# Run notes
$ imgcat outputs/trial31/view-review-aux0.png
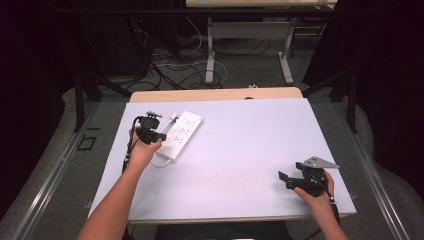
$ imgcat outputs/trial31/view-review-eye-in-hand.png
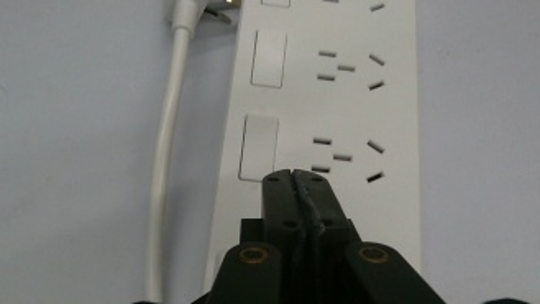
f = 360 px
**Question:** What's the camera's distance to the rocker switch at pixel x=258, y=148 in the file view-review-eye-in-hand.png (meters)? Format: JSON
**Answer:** {"value_m": 0.151}

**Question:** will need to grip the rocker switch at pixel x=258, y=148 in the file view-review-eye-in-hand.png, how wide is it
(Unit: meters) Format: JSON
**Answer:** {"value_m": 0.014}

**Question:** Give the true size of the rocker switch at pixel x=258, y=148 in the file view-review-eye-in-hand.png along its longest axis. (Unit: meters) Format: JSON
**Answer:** {"value_m": 0.028}

